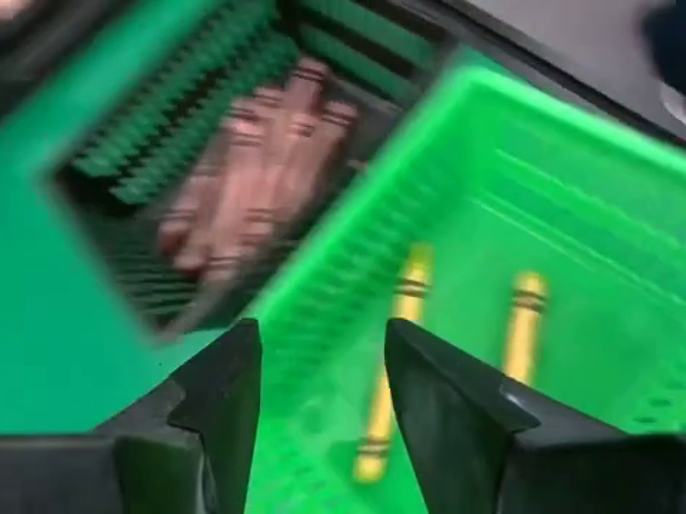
> how far forward along the gripper's axis is the yellow crayon at (413, 286) relative to the finger tips
About 7.8 cm
> Measure the sideways offset of the yellow crayon at (413, 286) from the jaws.
4.4 cm right
